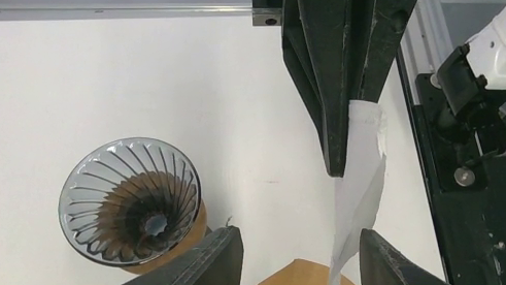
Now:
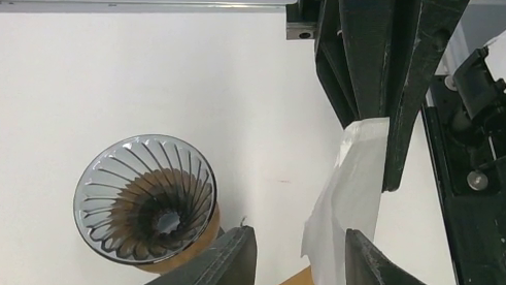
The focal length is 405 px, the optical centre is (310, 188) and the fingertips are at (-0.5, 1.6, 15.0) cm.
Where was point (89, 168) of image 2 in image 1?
[73, 172]
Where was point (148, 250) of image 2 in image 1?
[134, 251]
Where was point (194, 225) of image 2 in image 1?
[179, 226]
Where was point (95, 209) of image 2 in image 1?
[80, 212]
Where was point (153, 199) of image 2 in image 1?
[139, 202]
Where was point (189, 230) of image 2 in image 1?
[174, 231]
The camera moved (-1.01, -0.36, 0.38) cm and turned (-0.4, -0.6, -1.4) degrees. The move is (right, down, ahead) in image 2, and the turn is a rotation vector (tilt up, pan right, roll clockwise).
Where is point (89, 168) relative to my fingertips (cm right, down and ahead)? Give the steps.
In image 1: (73, 172)
Lens distortion: small
Without the rotation = (73, 172) rotated by (0.4, 0.6, 1.4) degrees = (79, 164)
Disparity in x = 79 - 89 = -10 px
Pixels from centre = 79 - 310 = -231 px
Depth = (focal length · move right - pixels from centre · move ahead) / disparity = (405 · (-1.01) - (-231) · 0.38) / (-10) = (-409.05 - (-87.78)) / (-10) = -321.27 / (-10) = 32.1 cm
Right of the camera ≈ -17.7 cm
Down from the camera ≈ -1.6 cm
From the fingertips = (right, down, depth) - fingertips = (-17.7, -1.6, 32.1) - (-0.5, 1.6, 15.0) = (-17.2, -3.2, 17.1) cm
Between the fingers? no
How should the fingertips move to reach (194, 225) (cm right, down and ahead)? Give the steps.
In image 1: (179, 226)
Lens distortion: small
Without the rotation = (179, 226) rotated by (0.4, 0.6, 1.4) degrees = (183, 220)
Disparity in x = 183 - 194 = -11 px
Pixels from centre = 183 - 310 = -127 px
Depth = (focal length · move right - pixels from centre · move ahead) / disparity = (405 · (-1.01) - (-127) · 0.38) / (-11) = (-409.05 - (-48.26)) / (-11) = -360.79 / (-11) = 32.8 cm
Right of the camera = (x - centre x) · depth / focal length = (194 - 310) · 32.8 / 405 = -9.4 cm
Down from the camera = (y - centre y) · depth / focal length = (225 - 188) · 32.8 / 405 = 3.0 cm
From the fingertips = (right, down, depth) - fingertips = (-9.4, 3.0, 32.8) - (-0.5, 1.6, 15.0) = (-8.9, 1.4, 17.8) cm
Between the fingers? no
